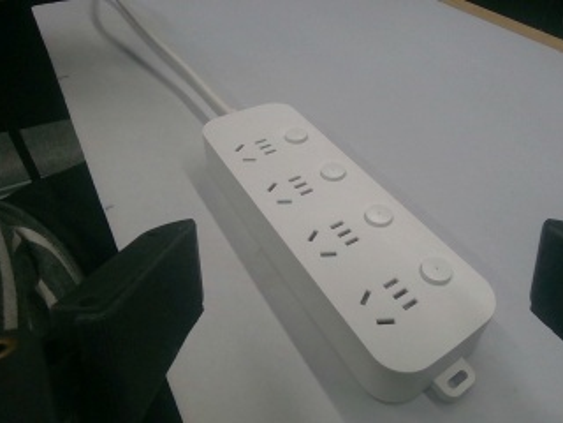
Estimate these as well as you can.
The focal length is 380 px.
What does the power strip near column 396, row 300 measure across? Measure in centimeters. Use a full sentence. The span of the power strip near column 396, row 300 from edge to edge is 7.4 cm.
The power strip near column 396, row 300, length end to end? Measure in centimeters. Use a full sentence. The overall length of the power strip near column 396, row 300 works out to 21.2 cm.
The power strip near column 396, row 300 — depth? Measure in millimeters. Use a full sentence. The z-distance from the camera to the power strip near column 396, row 300 is 167 mm.
